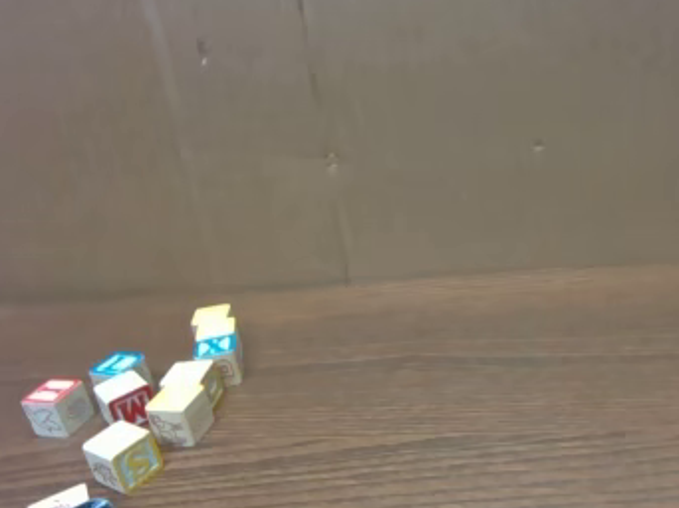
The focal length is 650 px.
the pale wooden cube seen at <124, 453> width, estimated (cm): 4
point-to-point distance the pale wooden cube seen at <124, 453>–the white block seen at <124, 393> (cm): 7
the white block seen at <124, 393> depth (from camera) (cm): 44
